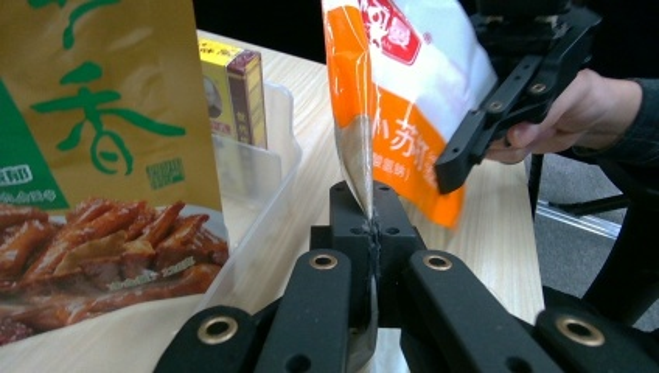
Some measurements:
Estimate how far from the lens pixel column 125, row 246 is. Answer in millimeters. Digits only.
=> 161
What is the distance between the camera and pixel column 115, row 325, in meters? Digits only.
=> 0.198
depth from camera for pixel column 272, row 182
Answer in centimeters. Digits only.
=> 26.3
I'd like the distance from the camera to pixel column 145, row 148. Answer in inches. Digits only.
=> 5.3
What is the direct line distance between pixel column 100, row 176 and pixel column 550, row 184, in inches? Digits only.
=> 60.2
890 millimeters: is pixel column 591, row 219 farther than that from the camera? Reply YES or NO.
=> YES
